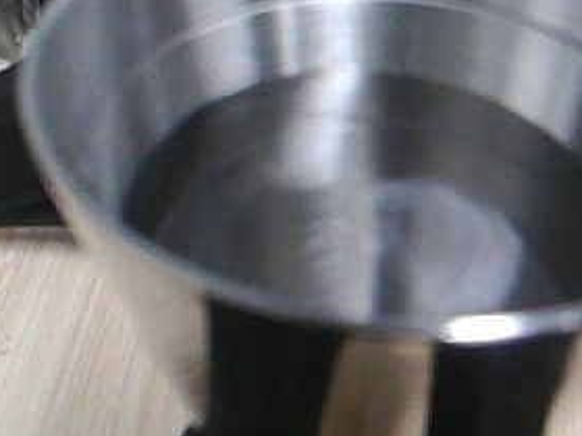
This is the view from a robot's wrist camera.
- Is the point at (138, 362) or is the point at (65, 165) the farther one from the camera?
- The point at (138, 362).
- Taking the point at (38, 117) as the reference, how far behind it is the point at (50, 227) in depth?
- 17.0 centimetres.
- What's the depth to the point at (200, 13)?
- 8.3 centimetres.
- Tell me how far into the scene the point at (181, 405) sits, measured from the camera.
- 20.1 centimetres.
- What is the true 3D distance from the point at (181, 405) to the point at (48, 339)?
- 3.2 centimetres.
- How far are the point at (200, 13) and the point at (38, 117) from each other?
- 2.4 centimetres.
- How far away from the viewer does the point at (48, 339) sit?
- 21.2 centimetres.
